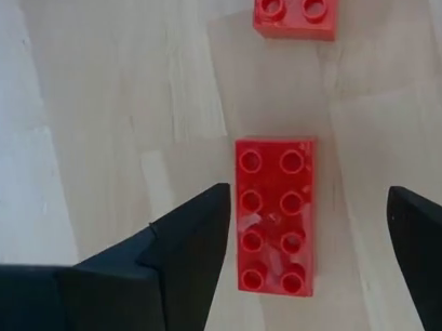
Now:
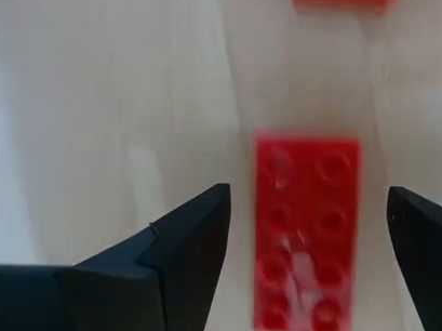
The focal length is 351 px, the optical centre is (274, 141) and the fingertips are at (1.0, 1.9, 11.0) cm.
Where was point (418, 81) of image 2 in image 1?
[363, 94]
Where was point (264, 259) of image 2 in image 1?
[243, 234]
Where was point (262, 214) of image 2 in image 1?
[240, 201]
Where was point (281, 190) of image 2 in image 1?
[254, 183]
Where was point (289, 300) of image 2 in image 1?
[264, 265]
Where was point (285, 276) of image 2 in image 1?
[261, 247]
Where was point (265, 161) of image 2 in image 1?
[241, 159]
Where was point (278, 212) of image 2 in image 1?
[252, 199]
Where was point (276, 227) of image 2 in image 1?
[252, 210]
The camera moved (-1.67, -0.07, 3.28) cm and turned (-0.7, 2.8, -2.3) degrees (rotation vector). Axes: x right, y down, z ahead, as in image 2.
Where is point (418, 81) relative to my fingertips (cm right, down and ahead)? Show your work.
In image 1: (363, 94)
Lens distortion: small
With the camera's turn undone = (363, 94) rotated by (0.7, -2.8, 2.3) degrees = (347, 93)
Disparity in x = 347 − 418 = -71 px
Pixels from centre = 347 − 274 = 73 px
Depth = (focal length × move right − pixels from centre × move ahead) ÷ disparity = (351 × (-1.67) − 73 × 3.28) ÷ (-71) = (-586.17 − 239.44) ÷ (-71) = -825.61 ÷ (-71) = 11.6 cm
Right of the camera = (x − centre x) × depth ÷ focal length = (418 − 274) × 11.6 ÷ 351 = 4.8 cm
Down from the camera = (y − centre y) × depth ÷ focal length = (81 − 141) × 11.6 ÷ 351 = -2.0 cm
Offset = (right, down, depth) − fingertips = (4.8, -2.0, 11.6) − (1.0, 1.9, 11.0) = (3.8, -3.9, 0.6) cm
Is that point where the fingertips would close? no
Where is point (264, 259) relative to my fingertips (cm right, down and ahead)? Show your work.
In image 1: (243, 234)
Lens distortion: small
With the camera's turn undone = (243, 234) rotated by (0.7, -2.8, 2.3) degrees = (222, 228)
Disparity in x = 222 − 264 = -42 px
Pixels from centre = 222 − 274 = -52 px
Depth = (focal length × move right − pixels from centre × move ahead) ÷ disparity = (351 × (-1.67) − (-52) × 3.28) ÷ (-42) = (-586.17 − (-170.56)) ÷ (-42) = -415.61 ÷ (-42) = 9.9 cm
Right of the camera = (x − centre x) × depth ÷ focal length = (264 − 274) × 9.9 ÷ 351 = -0.3 cm
Down from the camera = (y − centre y) × depth ÷ focal length = (259 − 141) × 9.9 ÷ 351 = 3.3 cm
Offset = (right, down, depth) − fingertips = (-0.3, 3.3, 9.9) − (1.0, 1.9, 11.0) = (-1.3, 1.4, -1.1) cm
Is that point where the fingertips would close? yes
